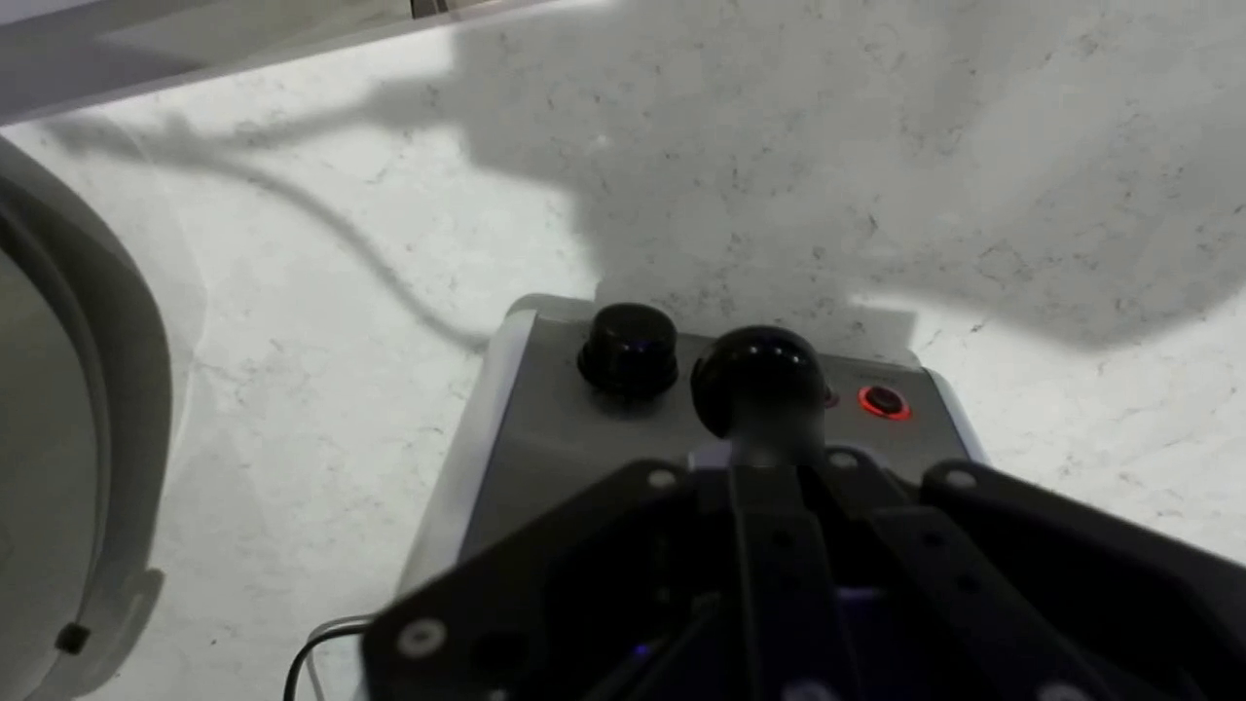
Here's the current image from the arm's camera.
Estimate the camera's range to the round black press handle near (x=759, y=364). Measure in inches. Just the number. 7
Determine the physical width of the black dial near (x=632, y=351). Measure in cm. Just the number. 3
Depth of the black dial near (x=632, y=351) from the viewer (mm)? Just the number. 197
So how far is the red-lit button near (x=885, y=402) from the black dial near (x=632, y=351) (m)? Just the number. 0.08
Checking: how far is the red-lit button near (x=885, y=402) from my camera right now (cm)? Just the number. 21
